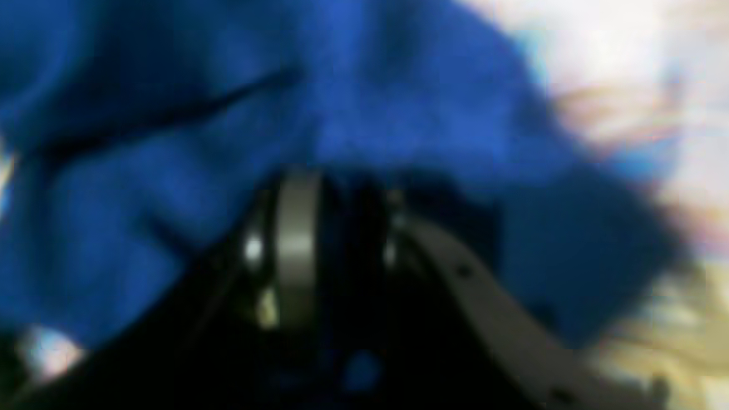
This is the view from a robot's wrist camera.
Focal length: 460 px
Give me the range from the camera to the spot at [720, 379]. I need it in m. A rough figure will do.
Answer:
0.15 meters
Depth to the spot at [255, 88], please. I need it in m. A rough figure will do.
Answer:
0.16 meters
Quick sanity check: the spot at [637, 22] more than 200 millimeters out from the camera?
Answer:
No
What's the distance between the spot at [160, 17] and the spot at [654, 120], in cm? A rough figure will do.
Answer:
16 centimeters
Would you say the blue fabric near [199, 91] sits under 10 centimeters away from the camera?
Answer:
No
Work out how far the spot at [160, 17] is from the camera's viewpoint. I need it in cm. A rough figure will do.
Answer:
15 centimeters
